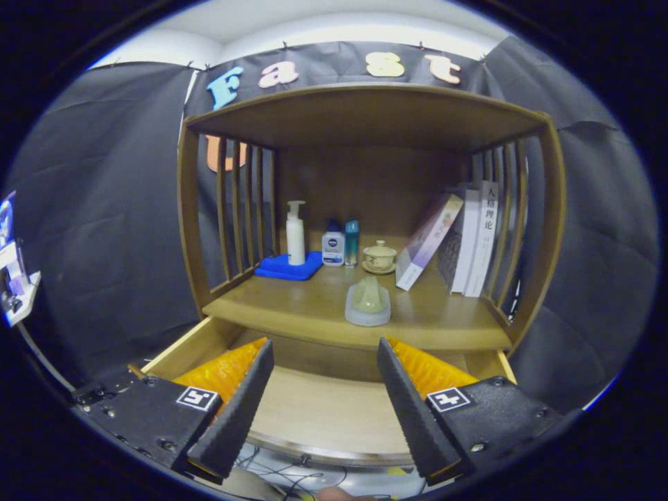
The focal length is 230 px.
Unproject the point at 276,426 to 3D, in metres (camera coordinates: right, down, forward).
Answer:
(-0.081, 0.293, 0.224)

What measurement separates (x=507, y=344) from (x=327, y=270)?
0.445m

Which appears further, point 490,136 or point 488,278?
point 488,278

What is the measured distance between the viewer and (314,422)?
0.789 ft

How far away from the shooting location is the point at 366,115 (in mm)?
297

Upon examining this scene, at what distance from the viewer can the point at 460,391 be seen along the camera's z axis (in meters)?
0.065

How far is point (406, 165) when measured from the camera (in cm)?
52.1

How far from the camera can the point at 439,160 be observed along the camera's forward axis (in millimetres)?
497

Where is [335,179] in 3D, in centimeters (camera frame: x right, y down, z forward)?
(0.5, -21.5, 57.2)

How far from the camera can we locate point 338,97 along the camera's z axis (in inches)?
9.02

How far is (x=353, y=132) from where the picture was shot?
16.15 inches

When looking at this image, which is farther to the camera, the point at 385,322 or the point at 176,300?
the point at 176,300

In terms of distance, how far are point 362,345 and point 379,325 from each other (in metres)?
0.058

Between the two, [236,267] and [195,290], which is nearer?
[195,290]

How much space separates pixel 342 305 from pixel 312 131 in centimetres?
39.4

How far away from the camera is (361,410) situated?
26.4 centimetres

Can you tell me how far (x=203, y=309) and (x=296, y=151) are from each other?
503 millimetres

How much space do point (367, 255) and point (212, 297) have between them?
1.172 feet

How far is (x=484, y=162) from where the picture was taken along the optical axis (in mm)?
384

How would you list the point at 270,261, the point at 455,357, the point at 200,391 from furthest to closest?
1. the point at 270,261
2. the point at 455,357
3. the point at 200,391

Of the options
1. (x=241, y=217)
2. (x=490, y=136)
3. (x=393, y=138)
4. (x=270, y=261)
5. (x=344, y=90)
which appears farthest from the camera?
(x=270, y=261)

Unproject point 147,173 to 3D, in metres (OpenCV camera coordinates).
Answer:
(-0.904, -0.448, 0.768)

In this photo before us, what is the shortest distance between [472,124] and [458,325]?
0.372 m
